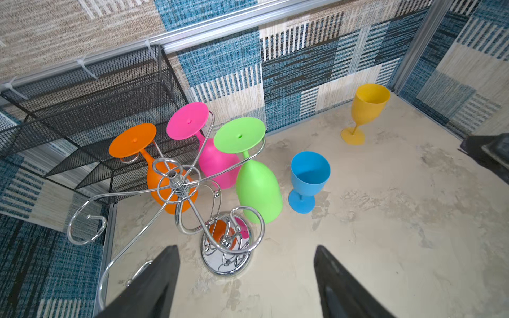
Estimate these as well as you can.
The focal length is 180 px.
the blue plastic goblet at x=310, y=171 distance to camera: 44.6 centimeters
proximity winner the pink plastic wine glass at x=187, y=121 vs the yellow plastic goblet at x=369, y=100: The pink plastic wine glass
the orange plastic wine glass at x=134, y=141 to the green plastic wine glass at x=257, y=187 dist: 21.0 centimeters
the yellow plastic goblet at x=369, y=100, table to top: 16.7 centimeters
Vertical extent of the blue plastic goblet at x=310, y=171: 16.8 centimeters
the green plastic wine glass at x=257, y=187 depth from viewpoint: 28.8 centimeters
